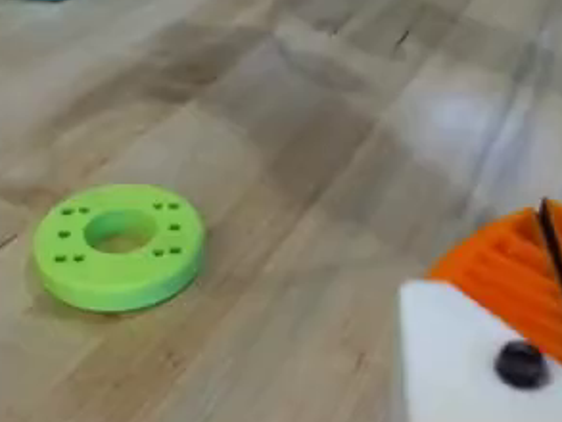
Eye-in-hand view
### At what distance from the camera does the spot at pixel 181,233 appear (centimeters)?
39.8 cm

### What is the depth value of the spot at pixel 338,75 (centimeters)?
58.9 cm

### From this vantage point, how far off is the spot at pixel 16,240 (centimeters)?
41.7 cm

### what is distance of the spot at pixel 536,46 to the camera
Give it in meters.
0.656 m

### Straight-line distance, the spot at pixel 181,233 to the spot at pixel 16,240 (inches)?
3.8 in

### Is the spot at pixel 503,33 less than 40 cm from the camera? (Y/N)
N

